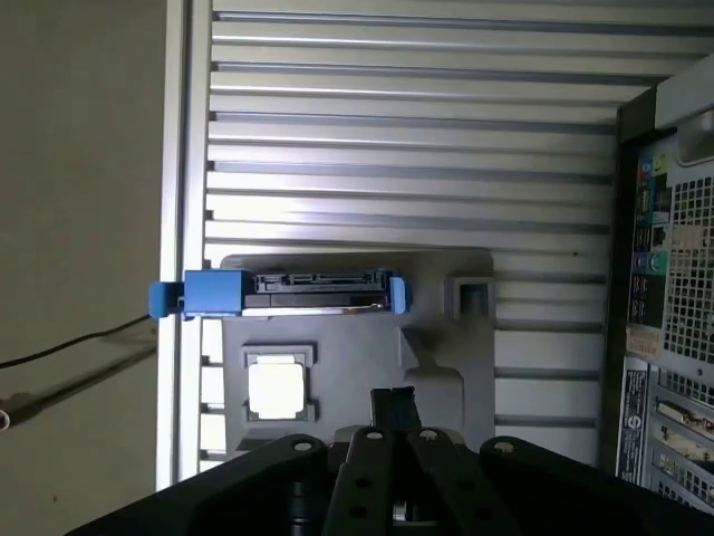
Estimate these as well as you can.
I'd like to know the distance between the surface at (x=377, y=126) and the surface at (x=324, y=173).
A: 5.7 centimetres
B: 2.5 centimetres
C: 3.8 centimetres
A
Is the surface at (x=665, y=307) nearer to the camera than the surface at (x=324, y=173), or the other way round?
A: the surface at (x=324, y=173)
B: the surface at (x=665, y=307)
B
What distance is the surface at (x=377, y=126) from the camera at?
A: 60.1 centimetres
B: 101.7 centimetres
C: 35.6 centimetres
C
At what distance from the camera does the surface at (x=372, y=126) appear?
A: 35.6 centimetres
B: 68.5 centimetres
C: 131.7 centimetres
A
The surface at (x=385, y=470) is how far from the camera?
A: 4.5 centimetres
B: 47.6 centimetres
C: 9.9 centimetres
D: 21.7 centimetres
C
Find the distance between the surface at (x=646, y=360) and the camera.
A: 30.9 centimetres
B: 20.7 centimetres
A
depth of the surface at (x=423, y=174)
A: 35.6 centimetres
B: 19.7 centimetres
A
